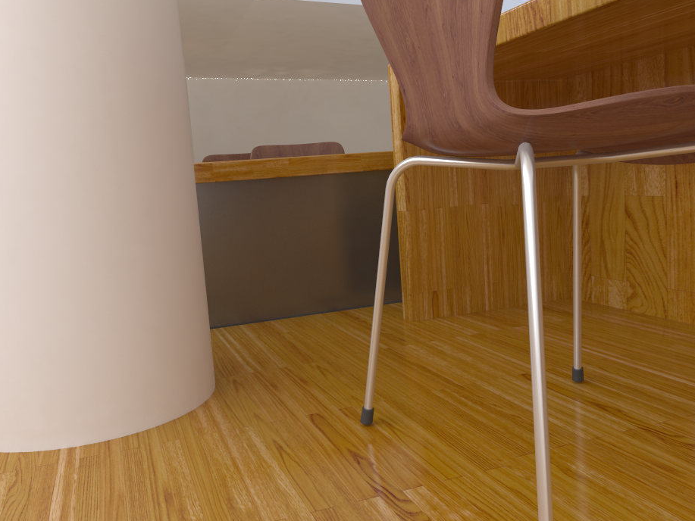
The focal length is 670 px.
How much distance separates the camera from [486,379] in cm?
112

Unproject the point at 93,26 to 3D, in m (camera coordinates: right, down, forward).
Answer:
(-0.35, -0.32, 0.91)

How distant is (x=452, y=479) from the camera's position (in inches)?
30.2

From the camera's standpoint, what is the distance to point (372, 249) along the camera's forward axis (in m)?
1.81

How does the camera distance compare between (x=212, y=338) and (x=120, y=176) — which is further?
(x=212, y=338)

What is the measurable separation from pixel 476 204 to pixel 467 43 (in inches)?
39.2

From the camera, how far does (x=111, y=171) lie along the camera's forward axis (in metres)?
0.94

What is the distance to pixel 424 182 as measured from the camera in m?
1.57

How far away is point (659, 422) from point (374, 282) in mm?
998

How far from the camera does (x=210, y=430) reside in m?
0.97

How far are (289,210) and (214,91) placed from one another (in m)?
11.2

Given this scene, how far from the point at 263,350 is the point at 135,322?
1.56 ft

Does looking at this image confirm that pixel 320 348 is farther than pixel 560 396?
Yes

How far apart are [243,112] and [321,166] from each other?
11.2 metres

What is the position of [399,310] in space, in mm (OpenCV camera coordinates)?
(132, 129, 1726)

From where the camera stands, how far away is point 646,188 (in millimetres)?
1460

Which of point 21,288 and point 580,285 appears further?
point 580,285

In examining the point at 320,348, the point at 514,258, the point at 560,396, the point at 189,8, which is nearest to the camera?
the point at 560,396

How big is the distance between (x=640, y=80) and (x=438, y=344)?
712 mm

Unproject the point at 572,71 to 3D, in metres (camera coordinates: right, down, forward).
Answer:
(0.52, -0.43, 1.55)

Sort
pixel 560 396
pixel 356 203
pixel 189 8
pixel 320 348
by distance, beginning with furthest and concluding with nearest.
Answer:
1. pixel 189 8
2. pixel 356 203
3. pixel 320 348
4. pixel 560 396

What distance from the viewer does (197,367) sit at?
3.56 ft

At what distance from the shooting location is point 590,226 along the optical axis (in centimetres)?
164
